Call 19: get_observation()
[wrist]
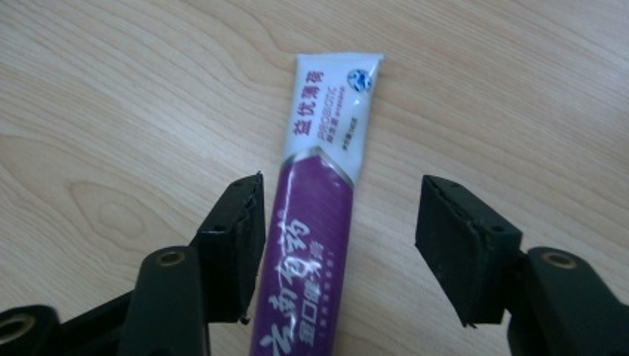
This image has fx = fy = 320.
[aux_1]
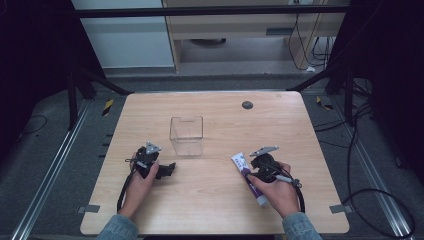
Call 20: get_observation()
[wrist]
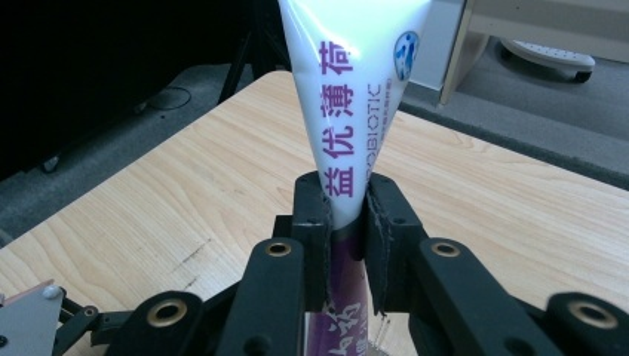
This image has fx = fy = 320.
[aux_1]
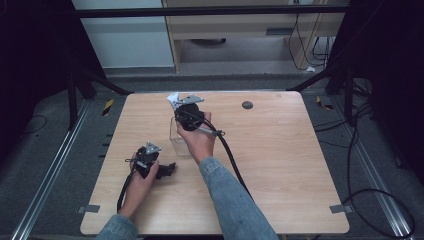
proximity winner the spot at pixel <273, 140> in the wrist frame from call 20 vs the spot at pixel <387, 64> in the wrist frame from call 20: The spot at pixel <387, 64> in the wrist frame from call 20.
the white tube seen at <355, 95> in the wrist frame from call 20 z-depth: 7.5cm.
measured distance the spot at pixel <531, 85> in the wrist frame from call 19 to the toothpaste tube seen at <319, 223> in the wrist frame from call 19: 14.3cm.
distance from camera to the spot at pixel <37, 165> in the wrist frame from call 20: 121.8cm.
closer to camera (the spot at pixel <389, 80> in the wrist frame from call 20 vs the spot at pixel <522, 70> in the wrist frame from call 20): The spot at pixel <389, 80> in the wrist frame from call 20.
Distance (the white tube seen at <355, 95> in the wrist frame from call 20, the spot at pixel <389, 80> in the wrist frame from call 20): 0.8cm.
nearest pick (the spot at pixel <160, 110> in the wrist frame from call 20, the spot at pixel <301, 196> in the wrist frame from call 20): The spot at pixel <301, 196> in the wrist frame from call 20.
